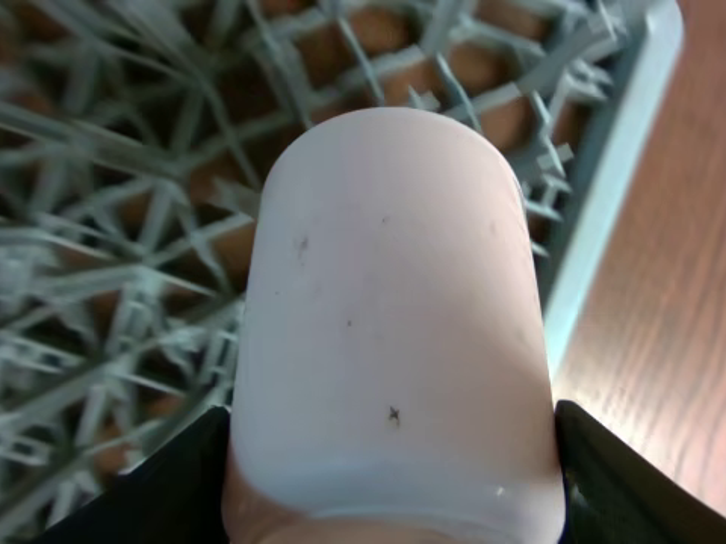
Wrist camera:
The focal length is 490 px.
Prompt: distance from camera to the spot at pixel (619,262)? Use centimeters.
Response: 27.3 cm

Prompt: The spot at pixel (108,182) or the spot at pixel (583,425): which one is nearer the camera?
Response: the spot at pixel (583,425)

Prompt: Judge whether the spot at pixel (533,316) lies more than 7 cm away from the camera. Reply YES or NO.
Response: YES

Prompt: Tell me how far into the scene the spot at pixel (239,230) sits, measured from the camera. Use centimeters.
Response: 25.9 cm

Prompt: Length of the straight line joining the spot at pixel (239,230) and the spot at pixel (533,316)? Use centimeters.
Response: 19.3 cm

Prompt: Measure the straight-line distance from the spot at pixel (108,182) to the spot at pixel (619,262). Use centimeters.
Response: 27.8 cm

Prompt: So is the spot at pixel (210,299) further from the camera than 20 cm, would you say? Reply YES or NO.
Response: YES

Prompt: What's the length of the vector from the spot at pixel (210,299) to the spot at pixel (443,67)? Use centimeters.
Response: 17.1 cm

